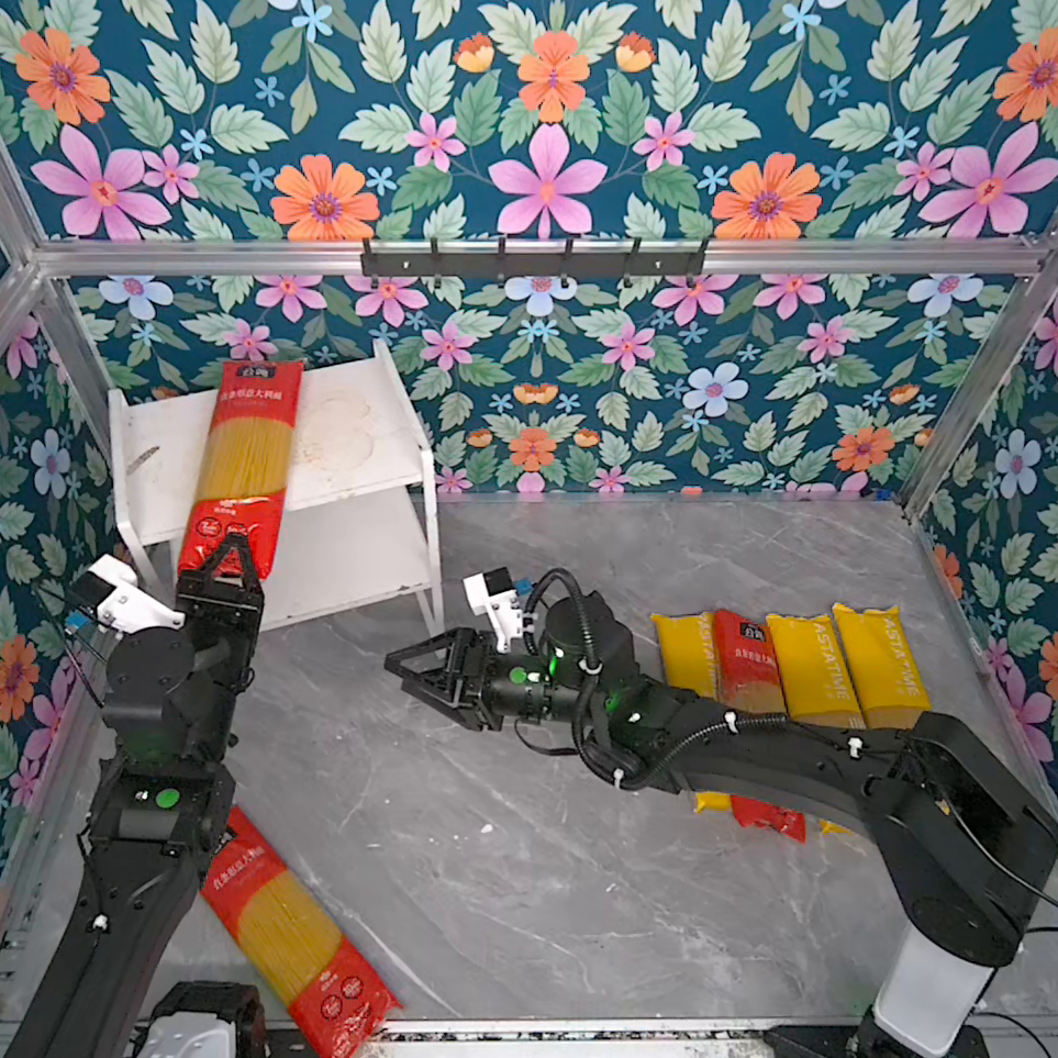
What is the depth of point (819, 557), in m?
1.16
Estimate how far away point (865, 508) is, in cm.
122.8
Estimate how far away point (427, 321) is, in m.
1.04
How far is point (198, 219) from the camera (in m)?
0.93
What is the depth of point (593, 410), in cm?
115.0
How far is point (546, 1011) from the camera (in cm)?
79.6
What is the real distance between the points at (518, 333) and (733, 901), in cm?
73.0
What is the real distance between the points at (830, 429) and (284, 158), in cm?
81.1
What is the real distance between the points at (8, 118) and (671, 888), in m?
1.08
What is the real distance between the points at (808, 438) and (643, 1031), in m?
0.83
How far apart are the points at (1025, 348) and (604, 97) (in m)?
0.63
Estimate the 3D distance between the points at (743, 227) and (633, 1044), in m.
0.89
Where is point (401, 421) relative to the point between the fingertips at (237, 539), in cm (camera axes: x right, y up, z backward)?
13.7, 12.5, -9.6
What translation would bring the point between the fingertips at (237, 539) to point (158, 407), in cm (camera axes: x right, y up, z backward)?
-12.4, 14.6, -12.7
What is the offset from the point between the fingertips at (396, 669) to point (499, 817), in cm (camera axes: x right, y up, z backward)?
10.0, -18.7, -15.0
